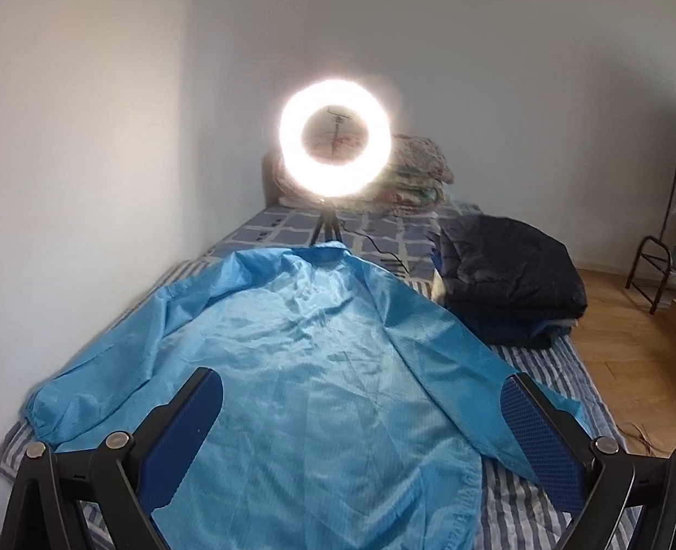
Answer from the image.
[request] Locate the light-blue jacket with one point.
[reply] column 313, row 385
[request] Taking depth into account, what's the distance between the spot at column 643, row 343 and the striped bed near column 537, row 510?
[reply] The vector from the spot at column 643, row 343 to the striped bed near column 537, row 510 has a length of 1399 mm.
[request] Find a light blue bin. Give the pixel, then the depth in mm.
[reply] This image doesn't seem to have a light blue bin in it.
